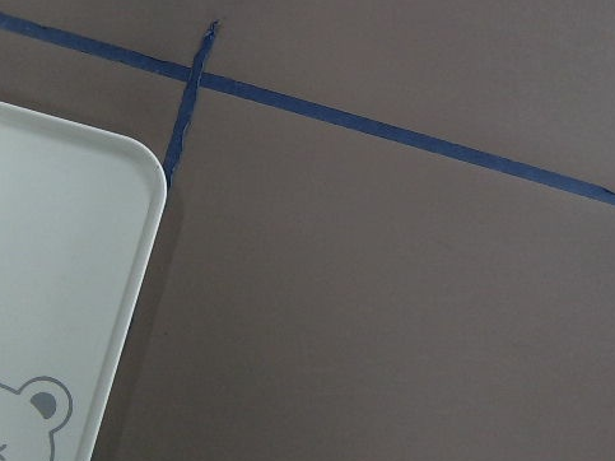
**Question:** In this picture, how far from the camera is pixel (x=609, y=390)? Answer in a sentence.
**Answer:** The estimated depth of pixel (x=609, y=390) from the camera is 16.2 in.

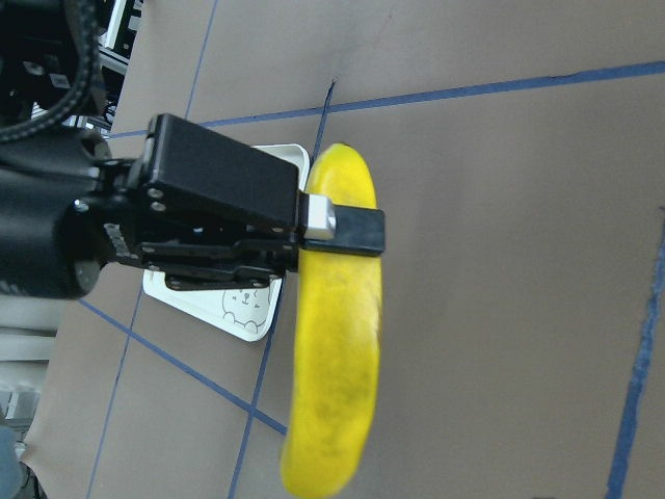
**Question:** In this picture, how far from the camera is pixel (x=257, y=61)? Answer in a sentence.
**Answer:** The estimated depth of pixel (x=257, y=61) from the camera is 30.5 in.

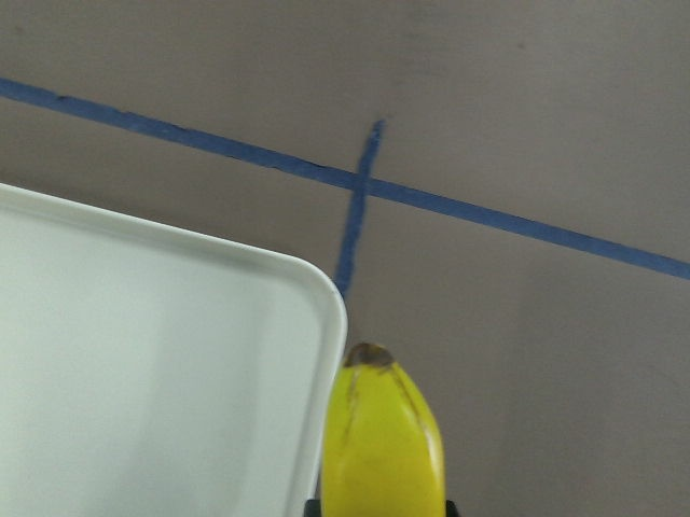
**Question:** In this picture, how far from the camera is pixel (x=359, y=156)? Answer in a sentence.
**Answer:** The estimated depth of pixel (x=359, y=156) from the camera is 11.2 in.

